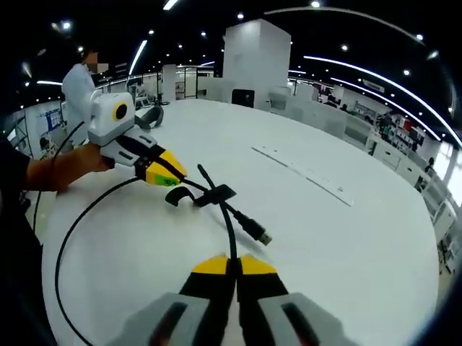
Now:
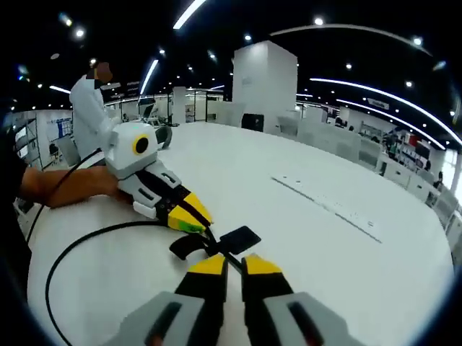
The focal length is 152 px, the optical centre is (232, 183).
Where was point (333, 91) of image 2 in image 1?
[327, 70]
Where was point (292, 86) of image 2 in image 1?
[285, 63]
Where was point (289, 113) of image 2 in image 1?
[280, 89]
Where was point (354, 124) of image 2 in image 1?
[348, 102]
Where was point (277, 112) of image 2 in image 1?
[268, 88]
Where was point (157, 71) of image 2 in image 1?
[145, 50]
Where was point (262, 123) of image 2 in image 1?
[252, 98]
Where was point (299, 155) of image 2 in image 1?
[283, 128]
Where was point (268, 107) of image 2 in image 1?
[259, 83]
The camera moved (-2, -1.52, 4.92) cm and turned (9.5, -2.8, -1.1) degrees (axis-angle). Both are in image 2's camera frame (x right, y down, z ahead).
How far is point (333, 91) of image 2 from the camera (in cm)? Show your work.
In image 1: (327, 70)
Lens distortion: too large to triangulate
Depth ≈ 391.3 cm
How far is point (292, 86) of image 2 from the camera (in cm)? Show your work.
In image 1: (285, 63)
Lens distortion: too large to triangulate
Depth ≈ 252.6 cm
